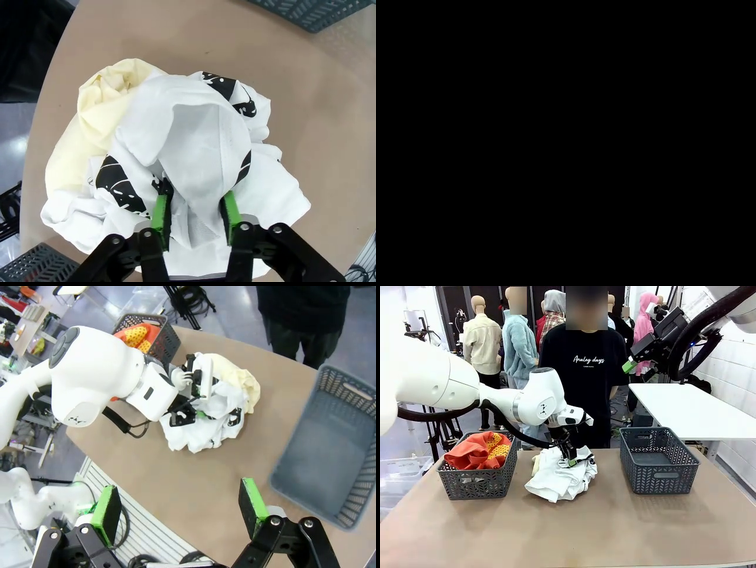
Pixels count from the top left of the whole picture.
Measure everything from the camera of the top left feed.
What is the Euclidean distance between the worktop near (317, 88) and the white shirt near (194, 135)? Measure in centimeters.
20.6
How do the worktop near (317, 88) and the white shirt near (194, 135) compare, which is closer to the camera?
white shirt
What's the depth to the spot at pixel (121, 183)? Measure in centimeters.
14.2
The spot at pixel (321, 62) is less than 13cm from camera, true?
No
